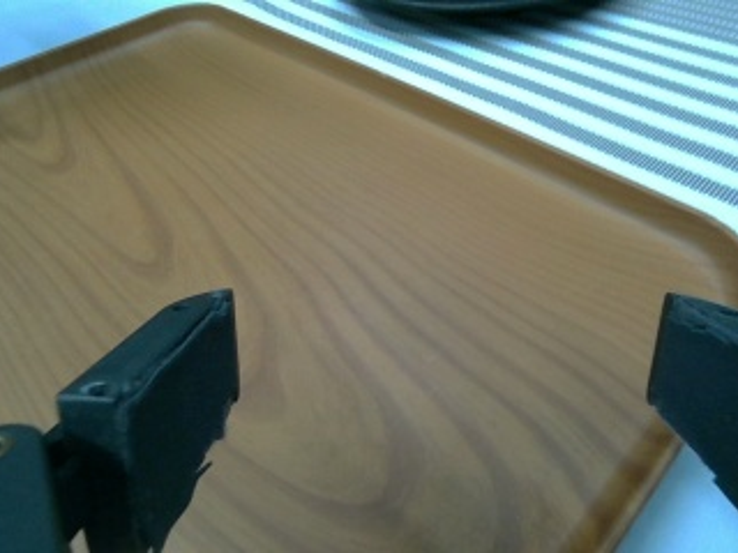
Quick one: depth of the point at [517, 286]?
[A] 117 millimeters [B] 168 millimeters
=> B
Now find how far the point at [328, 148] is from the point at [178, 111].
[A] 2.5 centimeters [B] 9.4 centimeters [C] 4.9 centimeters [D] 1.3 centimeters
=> B
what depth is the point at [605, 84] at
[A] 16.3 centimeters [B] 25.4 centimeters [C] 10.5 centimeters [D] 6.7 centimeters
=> B
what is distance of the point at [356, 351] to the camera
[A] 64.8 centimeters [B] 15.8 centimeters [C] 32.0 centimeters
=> B
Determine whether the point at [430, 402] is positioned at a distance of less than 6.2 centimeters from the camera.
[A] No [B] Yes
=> A
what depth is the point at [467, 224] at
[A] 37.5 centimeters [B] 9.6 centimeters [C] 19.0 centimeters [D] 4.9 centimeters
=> C
